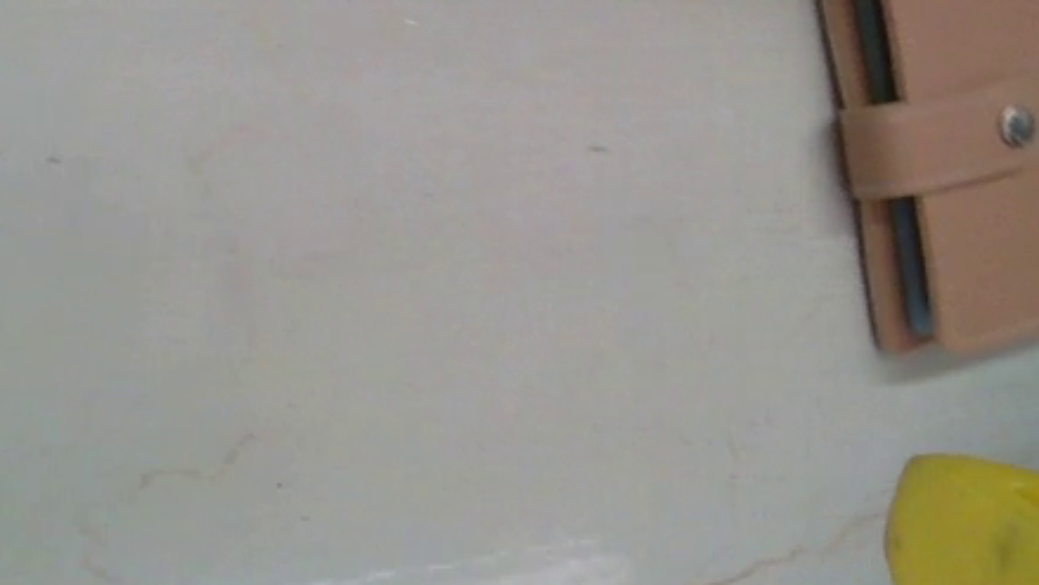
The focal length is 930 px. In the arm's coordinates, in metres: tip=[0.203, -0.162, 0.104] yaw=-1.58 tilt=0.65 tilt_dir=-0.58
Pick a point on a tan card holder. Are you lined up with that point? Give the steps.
Tan card holder: pixel (981, 148)
Spot straight below the gripper: (239, 381)
Gap right in the image ~ 0.170 m
Gap up in the image ~ 0.047 m
Image right, in the arm's axes = (cos(yaw), sin(yaw)) = (cos(-1.58), sin(-1.58)) = (-0.009, -1.000)
Image up, in the arm's axes = (-sin(yaw), cos(yaw)) = (1.000, -0.009)
Move = gap right * image right + gap up * image up = 0.170 * (-0.009, -1.000) + 0.047 * (1.000, -0.009) = (0.045, -0.170) m
New position = tip + move = (0.203, -0.162) + (0.045, -0.170) = (0.248, -0.332) m
Distance to move = sqrt(0.045**2 + (-0.170)**2) = 0.176 m
Lined up (within 0.02 m)? 0.176 >= 0.02, so no
